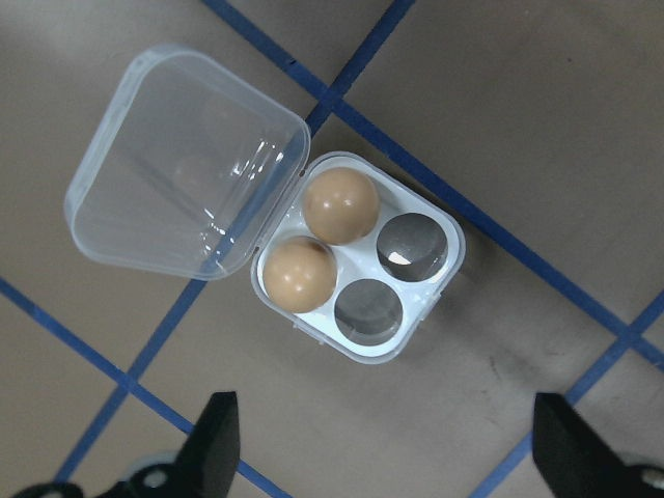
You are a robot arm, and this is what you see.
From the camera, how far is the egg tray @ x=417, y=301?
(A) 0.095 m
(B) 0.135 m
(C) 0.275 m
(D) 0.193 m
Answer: (C) 0.275 m
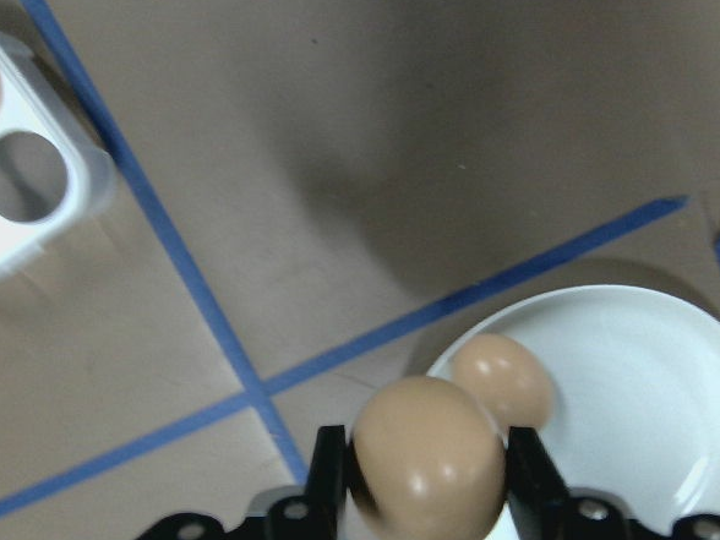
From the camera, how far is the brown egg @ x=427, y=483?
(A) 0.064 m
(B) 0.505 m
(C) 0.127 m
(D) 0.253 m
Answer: (C) 0.127 m
